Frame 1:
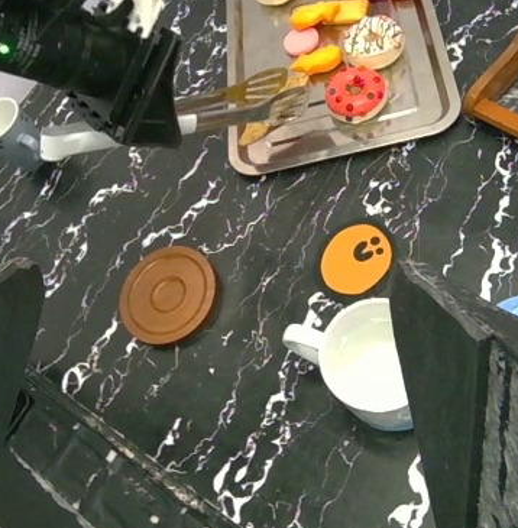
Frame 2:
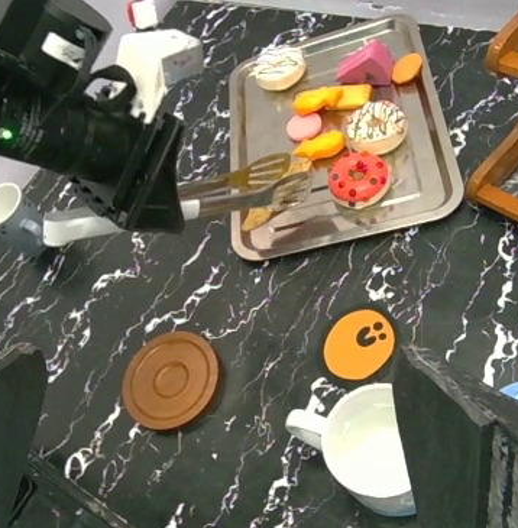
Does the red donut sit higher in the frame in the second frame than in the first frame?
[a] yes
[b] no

b

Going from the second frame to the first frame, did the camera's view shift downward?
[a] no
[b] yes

b

